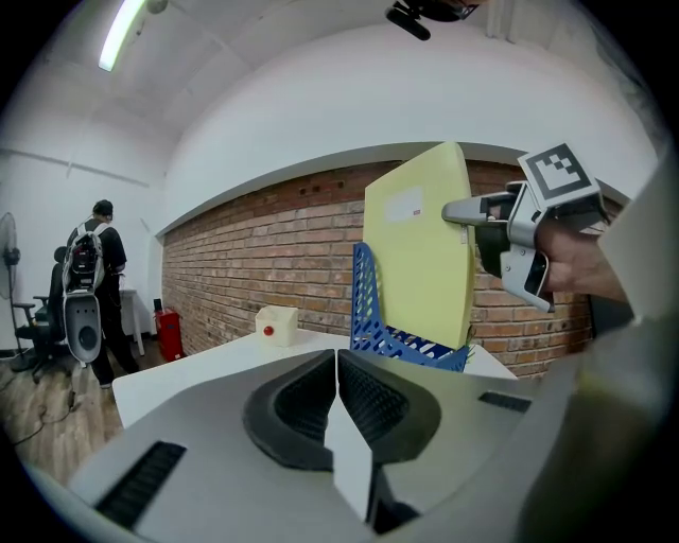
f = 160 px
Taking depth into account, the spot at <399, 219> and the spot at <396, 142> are 38 centimetres apart.
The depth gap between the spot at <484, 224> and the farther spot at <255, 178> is 51 centimetres.
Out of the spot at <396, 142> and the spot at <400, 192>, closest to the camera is the spot at <400, 192>.
